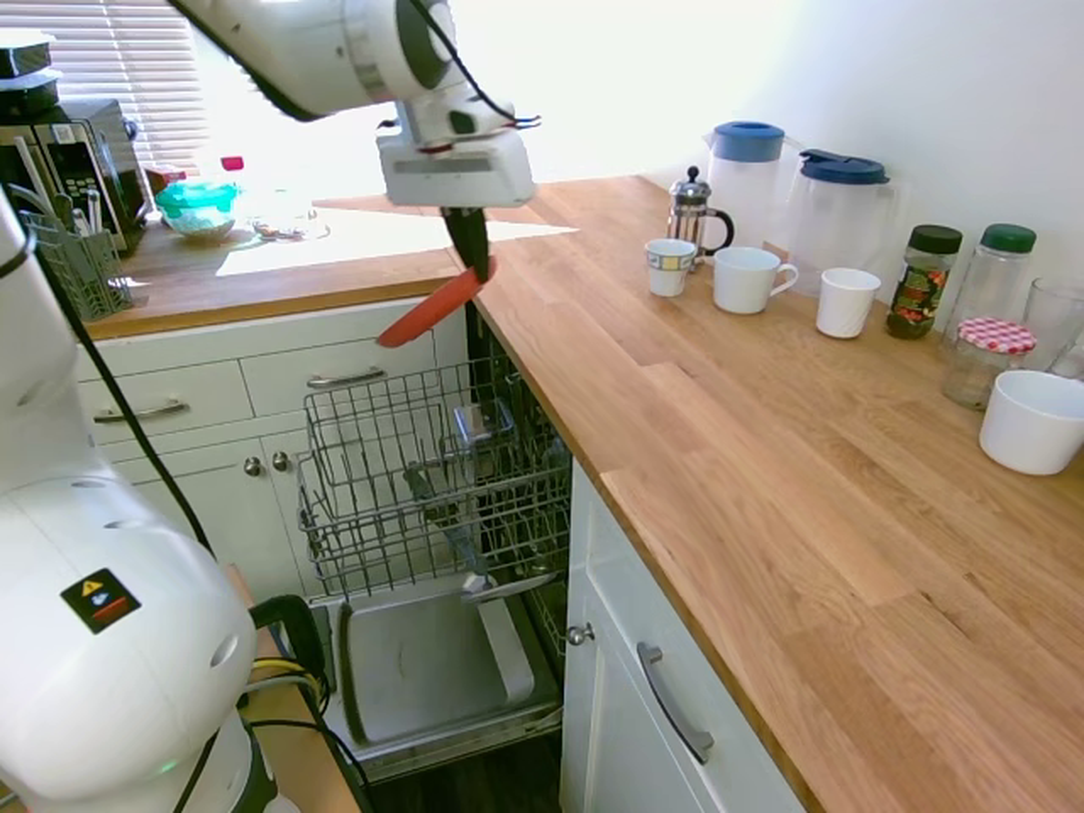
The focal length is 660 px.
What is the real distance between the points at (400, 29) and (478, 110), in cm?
12.2
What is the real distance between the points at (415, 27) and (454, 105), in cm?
11.3
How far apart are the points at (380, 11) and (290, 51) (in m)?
0.088
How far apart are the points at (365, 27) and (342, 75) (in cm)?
4.5
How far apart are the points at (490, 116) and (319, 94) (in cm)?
15.8
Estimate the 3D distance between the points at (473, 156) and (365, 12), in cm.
17.8
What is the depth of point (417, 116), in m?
0.663
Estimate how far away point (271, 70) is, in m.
0.560
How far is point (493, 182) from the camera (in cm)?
69.0
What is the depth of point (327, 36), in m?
0.550
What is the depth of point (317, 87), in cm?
57.7
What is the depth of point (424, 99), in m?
0.651
